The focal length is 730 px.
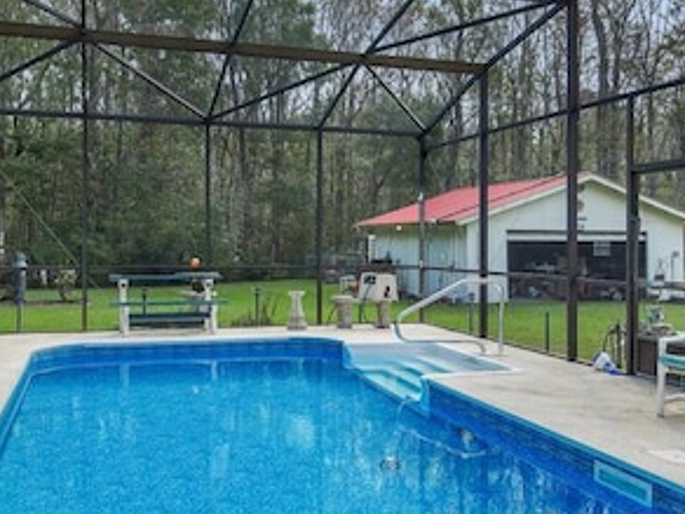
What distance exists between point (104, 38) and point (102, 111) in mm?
2298

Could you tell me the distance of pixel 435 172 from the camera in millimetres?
10800

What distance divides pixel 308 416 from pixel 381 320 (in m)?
4.15

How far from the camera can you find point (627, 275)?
22.9 ft

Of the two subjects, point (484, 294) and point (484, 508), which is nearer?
point (484, 508)

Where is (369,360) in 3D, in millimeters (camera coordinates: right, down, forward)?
(280, 1153, 8399)

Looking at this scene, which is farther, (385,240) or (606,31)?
(385,240)

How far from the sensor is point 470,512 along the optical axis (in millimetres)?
4273

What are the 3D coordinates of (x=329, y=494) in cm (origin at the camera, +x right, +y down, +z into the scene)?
(-9, 141, 445)

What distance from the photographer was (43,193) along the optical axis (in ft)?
41.1

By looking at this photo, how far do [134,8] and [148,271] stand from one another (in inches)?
147

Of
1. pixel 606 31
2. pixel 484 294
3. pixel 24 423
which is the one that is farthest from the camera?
pixel 484 294

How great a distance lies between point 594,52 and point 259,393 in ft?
15.7

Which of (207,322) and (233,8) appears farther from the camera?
(207,322)

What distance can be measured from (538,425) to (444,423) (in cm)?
108

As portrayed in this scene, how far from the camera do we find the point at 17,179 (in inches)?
482

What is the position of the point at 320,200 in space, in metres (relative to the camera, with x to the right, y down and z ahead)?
(-0.34, -0.80, 10.19)

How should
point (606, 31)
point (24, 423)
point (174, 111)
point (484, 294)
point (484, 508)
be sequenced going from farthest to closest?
point (174, 111) > point (484, 294) > point (606, 31) > point (24, 423) > point (484, 508)

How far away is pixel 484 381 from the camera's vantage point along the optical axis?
21.8 ft

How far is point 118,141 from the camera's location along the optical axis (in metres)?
12.9

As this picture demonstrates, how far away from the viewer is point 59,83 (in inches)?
372

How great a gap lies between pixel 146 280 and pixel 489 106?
492cm

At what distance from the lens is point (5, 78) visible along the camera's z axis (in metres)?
8.34
